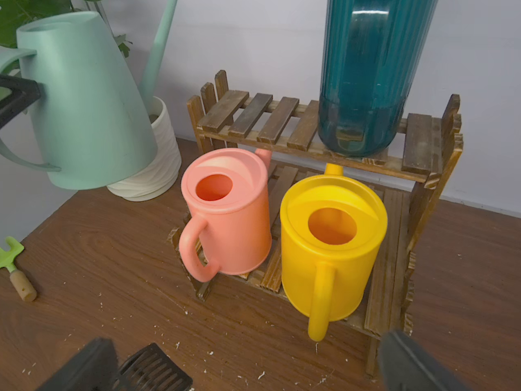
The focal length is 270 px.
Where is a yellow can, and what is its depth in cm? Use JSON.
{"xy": [333, 212], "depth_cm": 25.4}
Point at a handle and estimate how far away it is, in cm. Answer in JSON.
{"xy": [202, 271], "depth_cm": 31.2}
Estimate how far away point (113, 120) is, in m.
0.34
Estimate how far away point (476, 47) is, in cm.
41.8
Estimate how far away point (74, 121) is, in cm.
31.7
